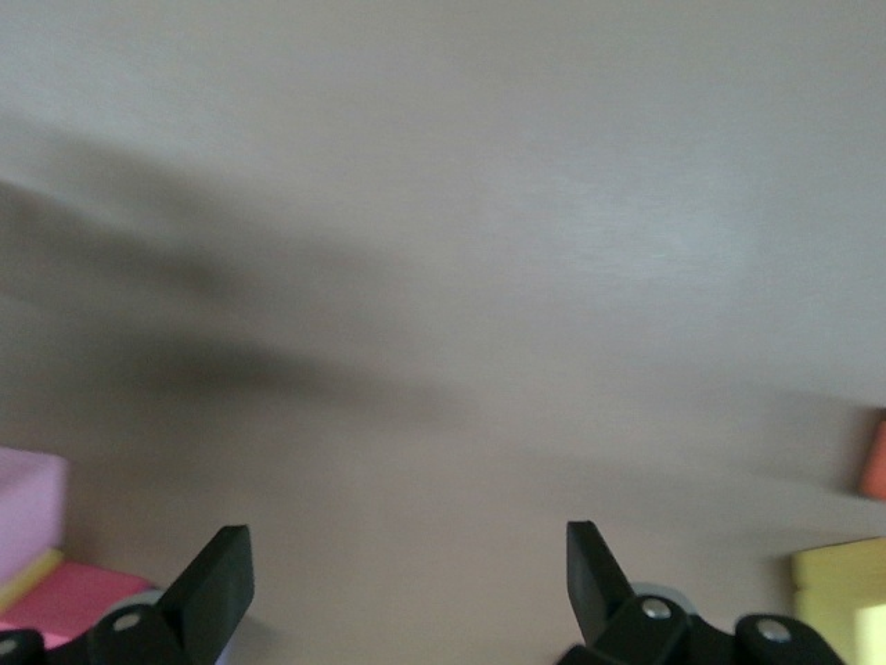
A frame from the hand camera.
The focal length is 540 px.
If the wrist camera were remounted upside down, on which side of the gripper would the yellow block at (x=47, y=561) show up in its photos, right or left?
right
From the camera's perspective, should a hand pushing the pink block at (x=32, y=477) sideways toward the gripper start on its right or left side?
left
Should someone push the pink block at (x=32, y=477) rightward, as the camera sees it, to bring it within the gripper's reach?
yes
